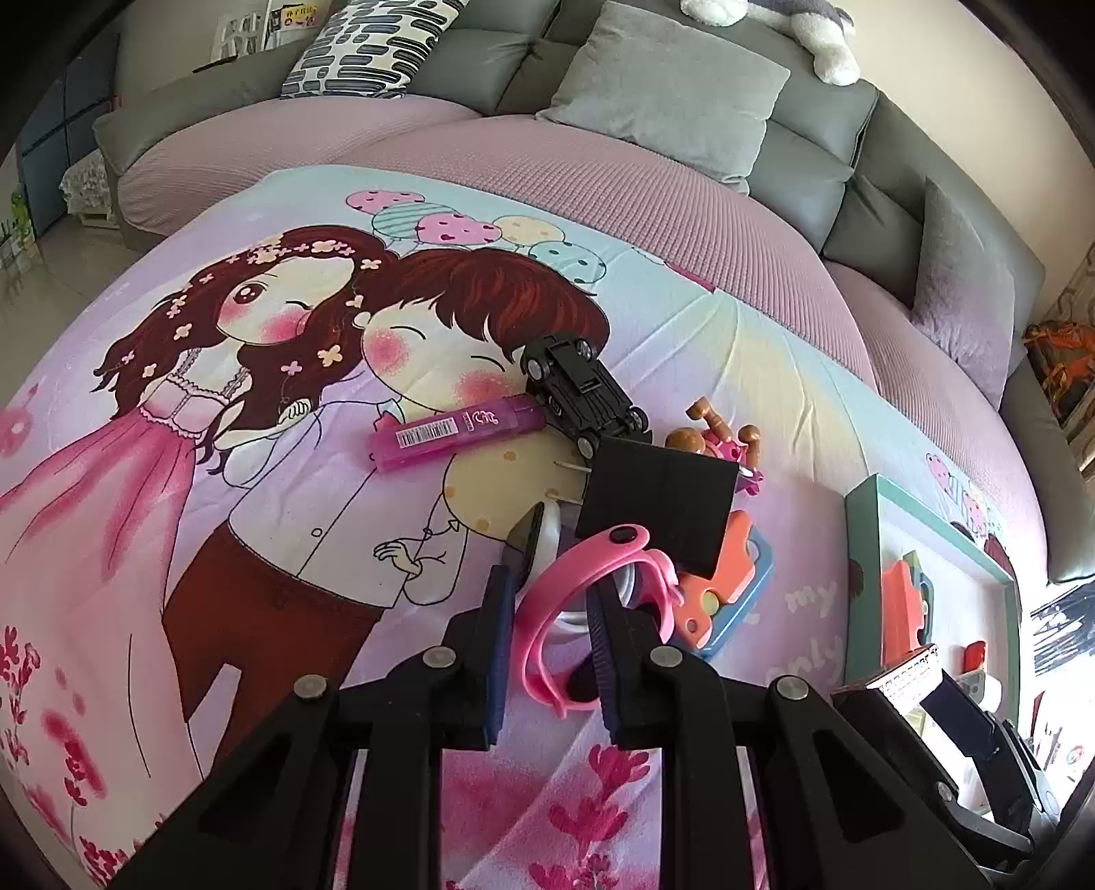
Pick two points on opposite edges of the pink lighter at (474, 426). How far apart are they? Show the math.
True size ≈ 8.0 cm
Opposite edges: (372, 454), (541, 408)
Size in the image = √((541 − 372)² + (454 − 408)²) = 175 px
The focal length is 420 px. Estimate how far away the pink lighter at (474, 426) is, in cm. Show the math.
Depth = focal length × true size ÷ size in the image = 420 × 8.0 ÷ 175 = 19.2 cm
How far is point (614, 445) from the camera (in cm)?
14.5
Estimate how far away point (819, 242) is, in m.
0.687
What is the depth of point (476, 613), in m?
0.099
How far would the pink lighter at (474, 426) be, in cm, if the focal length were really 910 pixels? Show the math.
Depth = focal length × true size ÷ size in the image = 910 × 8.0 ÷ 175 = 41.6 cm
